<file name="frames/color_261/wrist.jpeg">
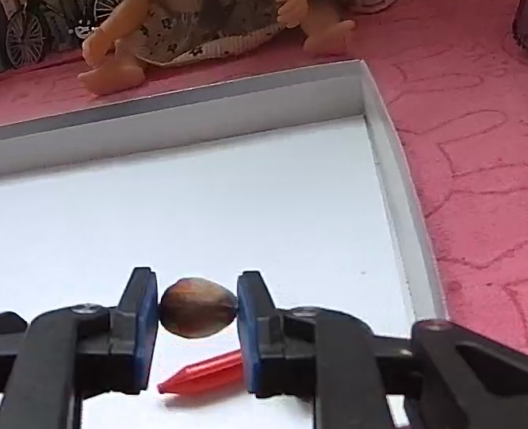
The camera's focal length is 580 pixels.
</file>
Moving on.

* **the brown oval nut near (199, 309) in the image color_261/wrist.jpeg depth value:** 132 millimetres.
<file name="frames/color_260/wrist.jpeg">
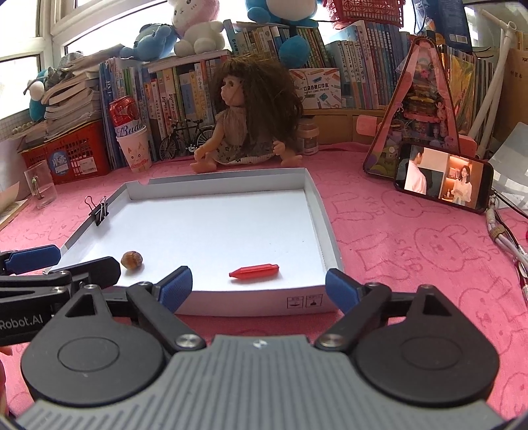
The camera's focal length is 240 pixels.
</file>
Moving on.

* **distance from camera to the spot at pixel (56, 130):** 482 millimetres.
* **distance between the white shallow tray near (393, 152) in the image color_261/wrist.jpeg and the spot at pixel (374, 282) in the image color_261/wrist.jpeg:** 57 millimetres.
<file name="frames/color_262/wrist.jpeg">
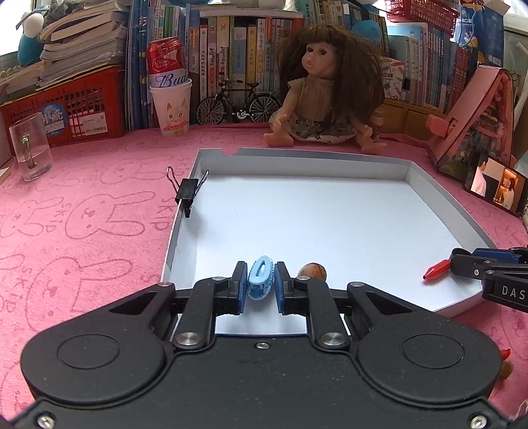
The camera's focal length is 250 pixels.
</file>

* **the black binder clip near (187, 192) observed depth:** 198 millimetres.
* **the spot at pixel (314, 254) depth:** 198 millimetres.
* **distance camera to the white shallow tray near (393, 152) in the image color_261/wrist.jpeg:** 250 millimetres.
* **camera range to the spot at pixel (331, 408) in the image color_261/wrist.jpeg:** 72 millimetres.
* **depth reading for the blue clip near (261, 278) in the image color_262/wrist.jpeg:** 153 millimetres.
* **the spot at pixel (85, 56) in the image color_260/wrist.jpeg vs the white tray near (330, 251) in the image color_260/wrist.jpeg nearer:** The white tray near (330, 251) in the image color_260/wrist.jpeg.
